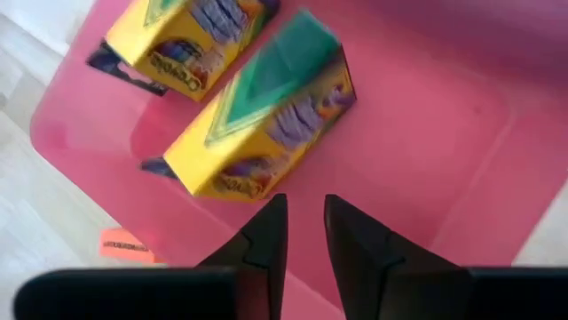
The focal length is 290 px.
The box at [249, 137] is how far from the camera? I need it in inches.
5.4
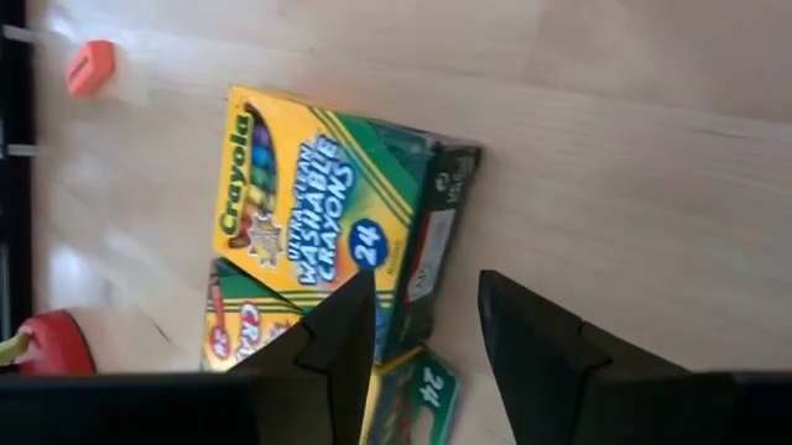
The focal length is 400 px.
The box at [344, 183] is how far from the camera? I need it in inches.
5.0
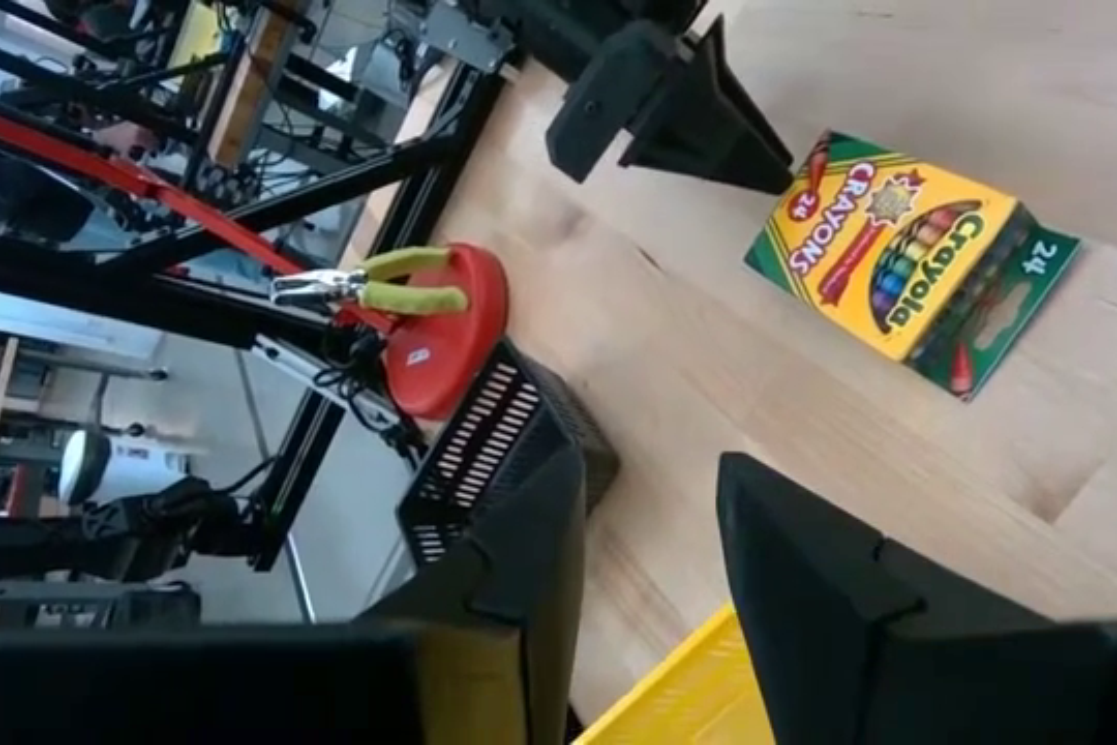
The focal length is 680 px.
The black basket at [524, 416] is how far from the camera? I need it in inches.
17.6
